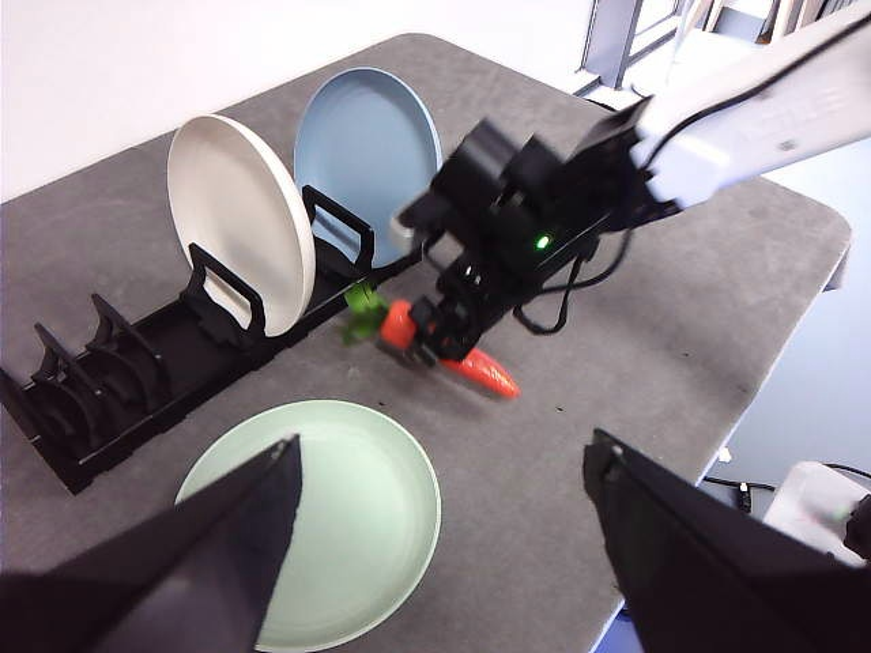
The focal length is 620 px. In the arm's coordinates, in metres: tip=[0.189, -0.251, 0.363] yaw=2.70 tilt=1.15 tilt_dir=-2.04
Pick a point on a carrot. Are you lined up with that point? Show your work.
Carrot: at (485, 372)
Where the gripper would land, going straight down: below the image
Error right in the image ≈ 0.053 m
Error up in the image ≈ 0.296 m
Image right, in the arm's axes = (cos(yaw), sin(yaw)) = (cos(2.70), sin(2.70)) = (-0.904, 0.427)
Image up, in the arm's axes = (-sin(yaw), cos(yaw)) = (-0.427, -0.904)
Move = error right × image right + error up × image up = 0.053 × (-0.904, 0.427) + 0.296 × (-0.427, -0.904) = (-0.174, -0.245) m
Goal = tip + move = (0.189, -0.251) + (-0.174, -0.245) = (0.015, -0.496) m
Distance to move = √((-0.174)² + (-0.245)²) = 0.301 m
Lined up (within 0.02 m)? 0.301 ≥ 0.02, so no
